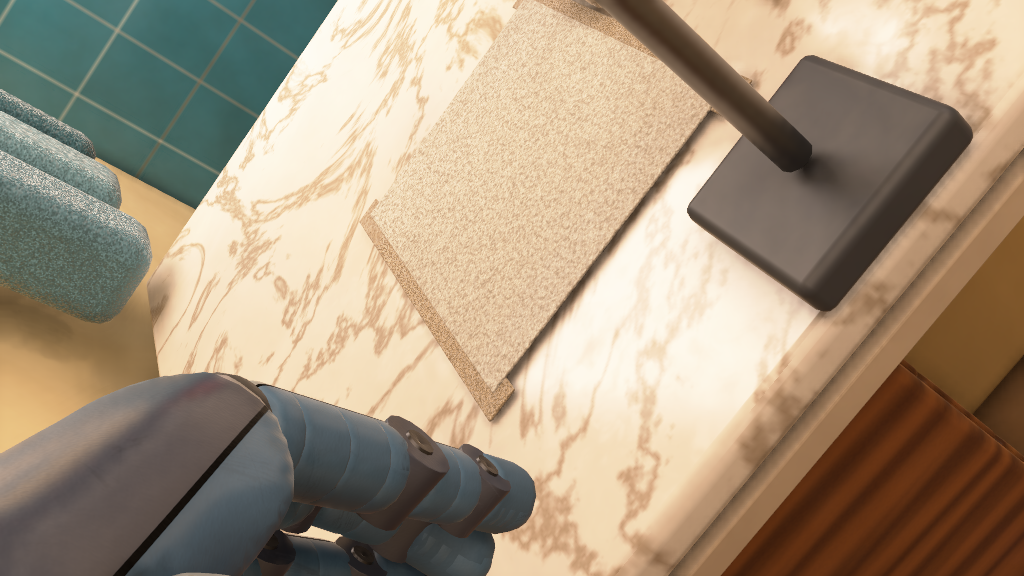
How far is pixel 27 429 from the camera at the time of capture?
57.92 inches

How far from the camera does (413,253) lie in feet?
3.70

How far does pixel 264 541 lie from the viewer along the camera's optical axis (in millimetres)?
100

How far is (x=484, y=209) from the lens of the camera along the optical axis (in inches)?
41.42

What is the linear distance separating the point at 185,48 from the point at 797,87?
7.903 feet

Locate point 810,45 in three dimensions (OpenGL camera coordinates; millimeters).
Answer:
(253, 205, -798)

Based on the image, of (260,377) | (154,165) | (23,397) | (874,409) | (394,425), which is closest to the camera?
(394,425)

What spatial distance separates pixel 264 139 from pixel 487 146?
2.556 feet

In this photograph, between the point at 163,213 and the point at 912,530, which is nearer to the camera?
the point at 912,530

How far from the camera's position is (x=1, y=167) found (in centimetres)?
157.7

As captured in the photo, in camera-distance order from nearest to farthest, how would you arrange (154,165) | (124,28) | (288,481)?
(288,481) < (124,28) < (154,165)

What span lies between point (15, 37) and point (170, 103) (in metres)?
0.43

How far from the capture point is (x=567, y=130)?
99.9cm

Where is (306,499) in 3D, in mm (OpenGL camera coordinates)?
(-29, -30, -133)

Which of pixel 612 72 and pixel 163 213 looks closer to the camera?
pixel 612 72

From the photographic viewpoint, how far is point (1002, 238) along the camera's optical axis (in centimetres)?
67.3

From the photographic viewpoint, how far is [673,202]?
2.748 feet

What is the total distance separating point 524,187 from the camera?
39.83 inches

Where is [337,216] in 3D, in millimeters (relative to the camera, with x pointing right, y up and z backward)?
(-251, 103, -1355)

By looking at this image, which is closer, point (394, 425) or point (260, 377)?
point (394, 425)

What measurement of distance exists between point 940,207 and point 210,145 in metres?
2.60

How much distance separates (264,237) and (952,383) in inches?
43.17

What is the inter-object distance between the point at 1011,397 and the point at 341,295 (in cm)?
103.4
